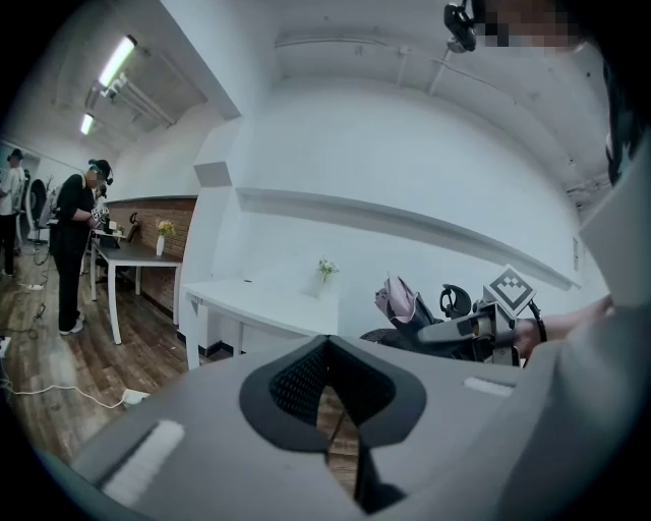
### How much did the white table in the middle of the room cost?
I can't tell what the table cost from a photo.

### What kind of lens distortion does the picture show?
Wide-angle fisheye distortion with dark corners.

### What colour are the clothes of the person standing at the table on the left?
The person standing at the table is wearing black clothes.

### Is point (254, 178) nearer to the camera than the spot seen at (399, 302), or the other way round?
The spot seen at (399, 302).

